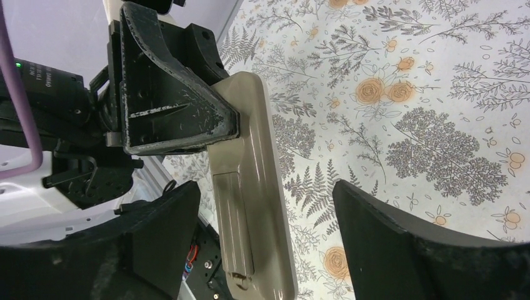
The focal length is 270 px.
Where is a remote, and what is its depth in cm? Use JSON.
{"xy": [250, 181], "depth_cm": 14.3}
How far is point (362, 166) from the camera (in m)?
0.362
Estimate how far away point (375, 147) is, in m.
0.356
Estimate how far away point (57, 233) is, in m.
0.363
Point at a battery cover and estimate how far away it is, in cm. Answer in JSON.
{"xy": [232, 228], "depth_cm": 14.8}
